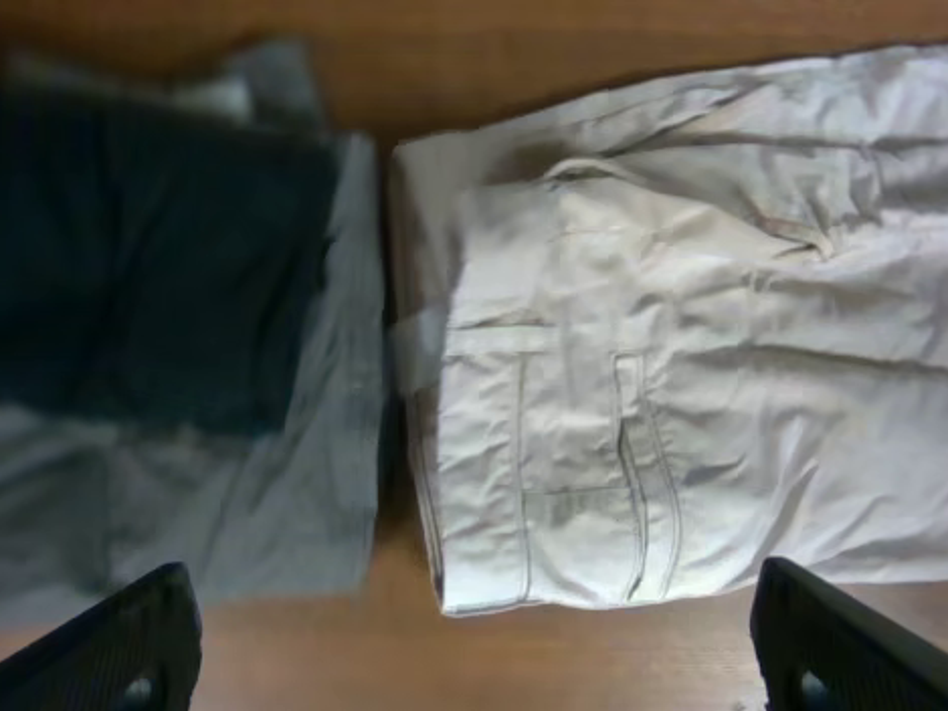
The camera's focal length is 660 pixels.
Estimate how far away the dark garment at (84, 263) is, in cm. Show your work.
Real span ≈ 13.3 cm
Endpoints: (68, 413), (103, 102)
Apparent span = √((103 - 68)² + (413 - 102)²) = 313 px
Depth = focal length × real span / apparent span = 660 × 13.3 / 313 = 28.0 cm
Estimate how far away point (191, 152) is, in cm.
27.4
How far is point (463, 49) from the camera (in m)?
0.347
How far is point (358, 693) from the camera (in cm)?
35.5
